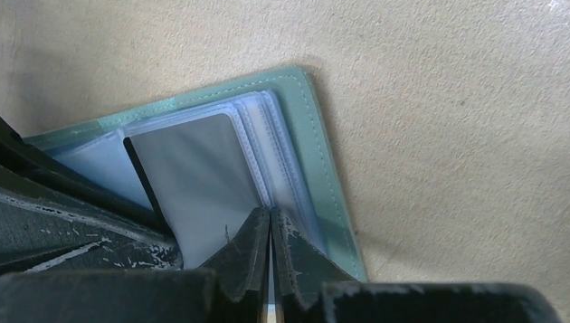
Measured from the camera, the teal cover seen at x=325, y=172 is 14.9 cm away.
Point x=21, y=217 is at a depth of 13.8 cm.
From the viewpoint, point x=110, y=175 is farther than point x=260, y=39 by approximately 3.4 cm.
